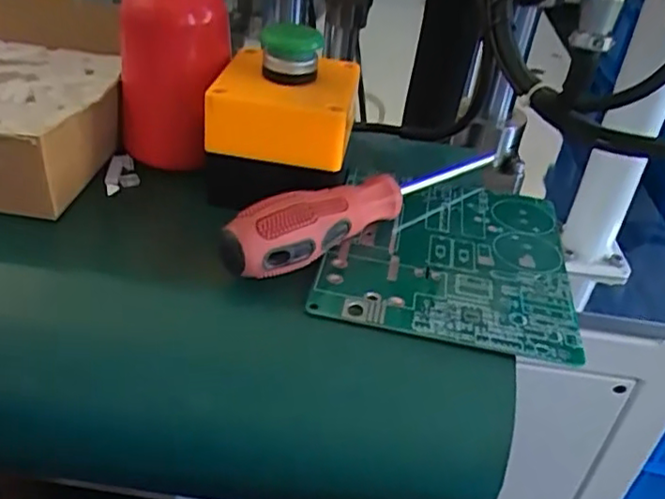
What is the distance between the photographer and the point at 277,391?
28.0 cm

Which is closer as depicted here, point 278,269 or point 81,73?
point 278,269

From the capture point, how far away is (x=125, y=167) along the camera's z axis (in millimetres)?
374

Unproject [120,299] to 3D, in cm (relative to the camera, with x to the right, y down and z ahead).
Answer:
(-9.9, 2.3, 30.1)

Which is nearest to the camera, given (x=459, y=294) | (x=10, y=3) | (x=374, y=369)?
(x=374, y=369)

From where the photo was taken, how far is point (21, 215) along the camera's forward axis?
1.067 feet

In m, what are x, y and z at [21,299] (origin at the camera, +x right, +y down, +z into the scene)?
(-0.145, 0.023, 0.300)

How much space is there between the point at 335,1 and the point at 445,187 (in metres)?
1.005

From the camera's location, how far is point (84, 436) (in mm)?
296

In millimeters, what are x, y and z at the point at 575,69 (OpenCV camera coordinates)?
(105, -78, 283)

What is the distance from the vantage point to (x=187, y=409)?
0.290 metres

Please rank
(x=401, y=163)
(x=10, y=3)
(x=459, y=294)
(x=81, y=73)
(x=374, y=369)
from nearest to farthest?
(x=374, y=369) < (x=459, y=294) < (x=401, y=163) < (x=81, y=73) < (x=10, y=3)

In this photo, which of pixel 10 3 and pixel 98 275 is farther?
pixel 10 3

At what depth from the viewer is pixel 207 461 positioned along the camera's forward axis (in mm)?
294

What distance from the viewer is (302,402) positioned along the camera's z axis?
0.280m

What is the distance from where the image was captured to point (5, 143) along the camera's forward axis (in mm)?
298

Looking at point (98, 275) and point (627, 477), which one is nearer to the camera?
point (98, 275)

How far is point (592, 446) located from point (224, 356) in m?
0.395

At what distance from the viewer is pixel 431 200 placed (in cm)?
38.5

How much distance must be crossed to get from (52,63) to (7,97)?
7.7 cm

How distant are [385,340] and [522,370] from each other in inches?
9.82

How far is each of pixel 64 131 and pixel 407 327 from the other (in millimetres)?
192

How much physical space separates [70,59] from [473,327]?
1.292 feet
